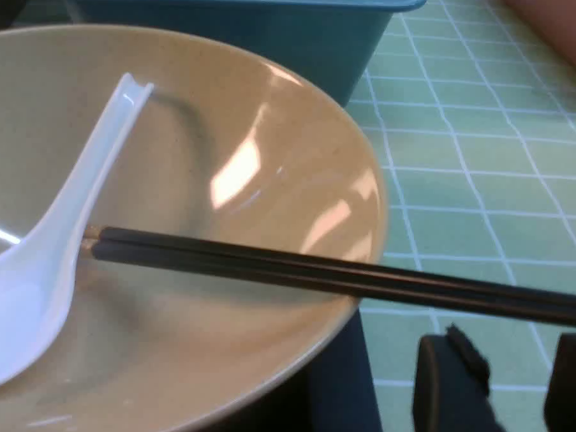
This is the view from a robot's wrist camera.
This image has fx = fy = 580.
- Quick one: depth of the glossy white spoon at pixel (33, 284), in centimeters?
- 24.1 cm
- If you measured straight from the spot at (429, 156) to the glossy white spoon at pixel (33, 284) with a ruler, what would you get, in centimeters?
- 25.7 cm
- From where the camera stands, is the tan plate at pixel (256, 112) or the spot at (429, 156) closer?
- The tan plate at pixel (256, 112)
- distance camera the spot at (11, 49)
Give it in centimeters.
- 28.3 cm
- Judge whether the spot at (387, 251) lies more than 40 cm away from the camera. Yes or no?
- No
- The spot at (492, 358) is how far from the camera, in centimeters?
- 26.5 cm
